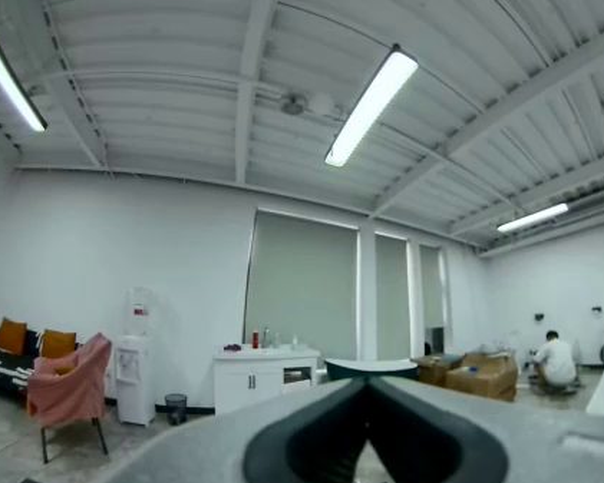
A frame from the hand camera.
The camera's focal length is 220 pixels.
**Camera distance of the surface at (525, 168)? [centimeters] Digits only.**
170

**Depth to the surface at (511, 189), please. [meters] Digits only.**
2.12

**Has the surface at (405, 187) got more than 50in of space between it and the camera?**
Yes

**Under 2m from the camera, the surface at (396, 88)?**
Yes

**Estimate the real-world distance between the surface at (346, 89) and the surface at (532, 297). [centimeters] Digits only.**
447

